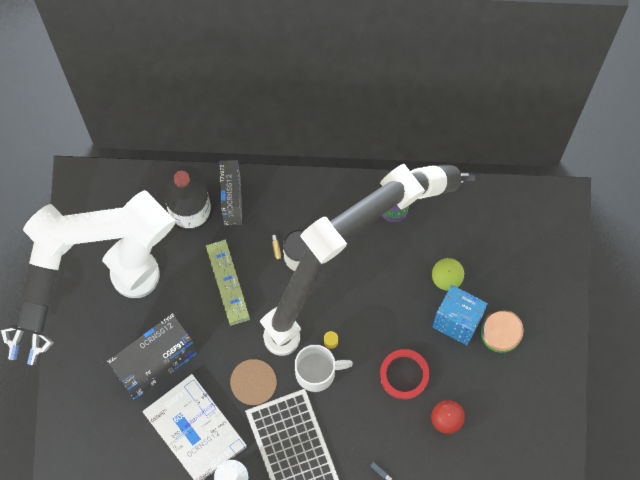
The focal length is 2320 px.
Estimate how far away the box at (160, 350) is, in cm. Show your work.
Actual size: about 16.1 cm
Edge pixels: (120, 380), (186, 332)
Size in pixels = sqrt((186 - 120)^2 + (380 - 332)^2) = 82 px
Distance = focal length * actual size / size in pixels = 2320 * 16.1 / 82 = 455.5 cm
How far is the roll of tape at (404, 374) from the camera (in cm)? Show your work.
Actual size: about 10.1 cm
Edge pixels: (404, 349), (404, 398)
Size in pixels = 398 - 349 = 49 px
Distance = focal length * actual size / size in pixels = 2320 * 10.1 / 49 = 478.2 cm
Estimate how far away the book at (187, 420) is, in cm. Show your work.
Actual size: about 18.0 cm
Edge pixels: (167, 393), (220, 463)
Size in pixels = sqrt((220 - 167)^2 + (463 - 393)^2) = 88 px
Distance = focal length * actual size / size in pixels = 2320 * 18.0 / 88 = 474.5 cm
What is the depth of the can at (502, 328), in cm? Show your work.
Actual size: about 8.7 cm
Edge pixels: (502, 310), (502, 352)
Size in pixels = 352 - 310 = 42 px
Distance = focal length * actual size / size in pixels = 2320 * 8.7 / 42 = 480.6 cm
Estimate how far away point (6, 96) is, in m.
5.763
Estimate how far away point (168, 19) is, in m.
4.620
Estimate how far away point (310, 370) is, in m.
4.761
